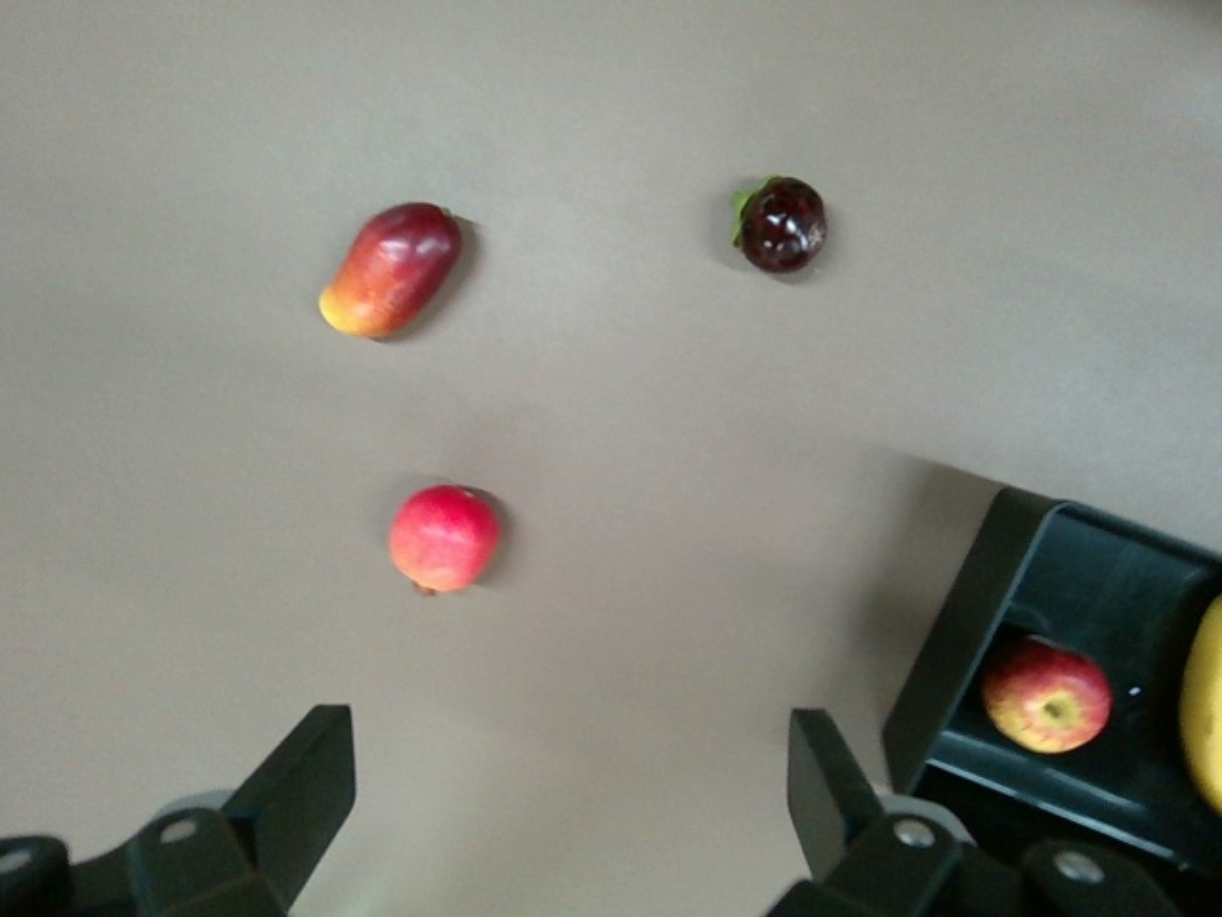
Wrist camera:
Input: Say someone nudges the apple near 1045,696 straight toward the middle of the picture. Would it slide left or right? Answer in JSON.
Output: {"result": "left"}
Input: Which side of the red fruit near 443,533 needs a block so the apple near 1045,696 can't slide sideways into it, right or left, from the camera's view? Answer in JSON.
Output: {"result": "right"}
